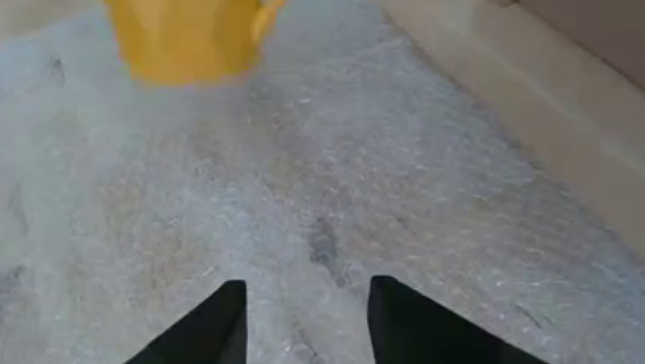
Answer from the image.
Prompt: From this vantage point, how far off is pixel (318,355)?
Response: 22.0 centimeters.

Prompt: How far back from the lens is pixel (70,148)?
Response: 30.8 centimeters.

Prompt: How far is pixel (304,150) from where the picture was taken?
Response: 30.4 centimeters.

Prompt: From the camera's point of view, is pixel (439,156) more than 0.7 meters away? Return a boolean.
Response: False

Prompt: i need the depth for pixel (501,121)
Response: 31.9 centimeters.

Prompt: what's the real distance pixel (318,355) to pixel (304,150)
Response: 12.6 centimeters.

